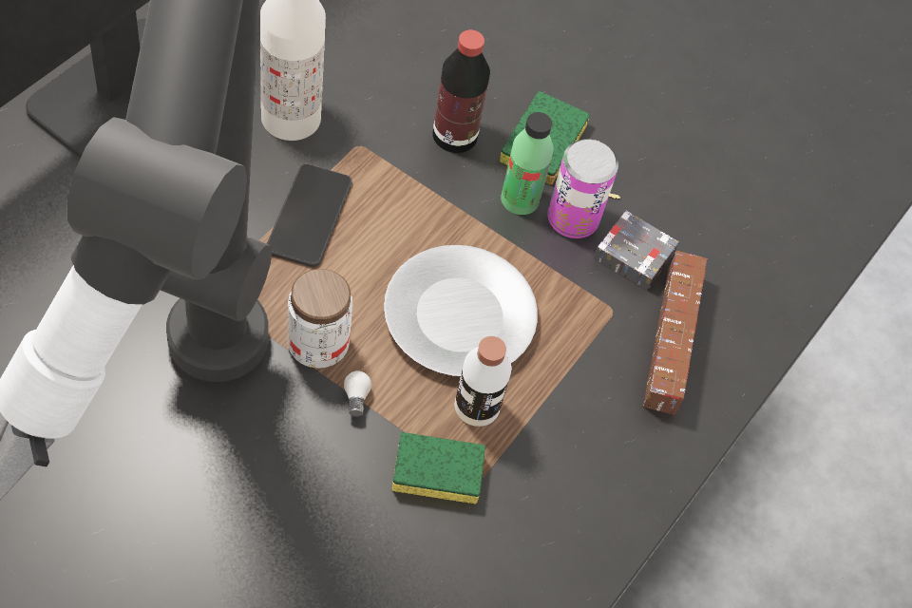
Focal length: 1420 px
The camera sees the bottle at (483, 382) at a depth of 1.53 m.
The camera sees the point at (796, 420) at a depth of 2.47 m.
In this image, the depth of the can at (582, 188) is roughly 1.68 m.
In camera coordinates, the point at (82, 85) has a depth of 1.80 m.
The box at (675, 333) lies at roughly 1.66 m from the camera.
From where the picture was taken, the point at (705, 263) is about 1.72 m away.
Along the camera's viewing axis, the point at (344, 228) is 1.74 m out.
